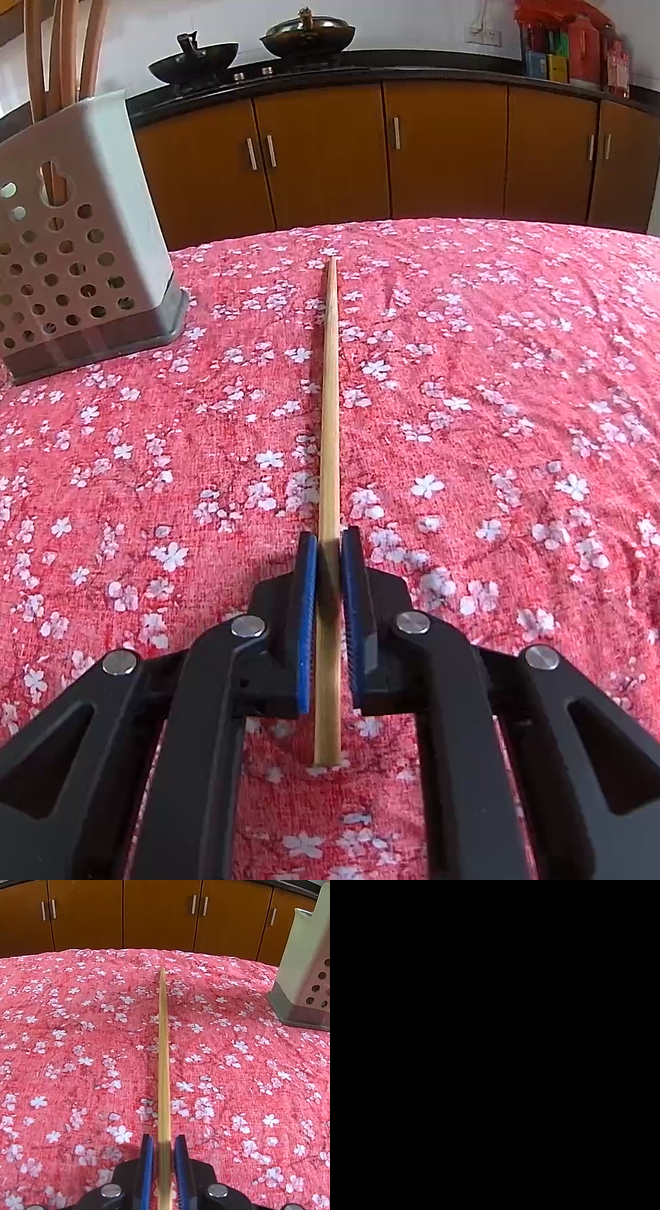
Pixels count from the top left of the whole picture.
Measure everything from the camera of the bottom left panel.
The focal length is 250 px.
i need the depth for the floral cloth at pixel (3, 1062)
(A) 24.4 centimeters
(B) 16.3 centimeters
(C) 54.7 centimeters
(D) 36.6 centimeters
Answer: B
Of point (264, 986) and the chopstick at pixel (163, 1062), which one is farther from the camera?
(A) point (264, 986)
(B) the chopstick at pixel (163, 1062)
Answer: A
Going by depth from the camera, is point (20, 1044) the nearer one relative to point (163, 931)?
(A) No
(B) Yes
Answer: B
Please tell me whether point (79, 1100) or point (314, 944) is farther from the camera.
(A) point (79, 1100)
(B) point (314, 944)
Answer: B
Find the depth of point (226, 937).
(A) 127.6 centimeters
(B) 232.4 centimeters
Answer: A
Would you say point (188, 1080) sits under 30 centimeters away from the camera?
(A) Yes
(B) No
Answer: A
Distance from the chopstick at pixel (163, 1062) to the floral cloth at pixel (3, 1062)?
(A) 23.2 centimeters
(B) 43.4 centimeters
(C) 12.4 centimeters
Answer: C
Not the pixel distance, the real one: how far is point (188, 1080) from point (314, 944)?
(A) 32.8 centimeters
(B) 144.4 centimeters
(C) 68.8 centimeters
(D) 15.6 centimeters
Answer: D
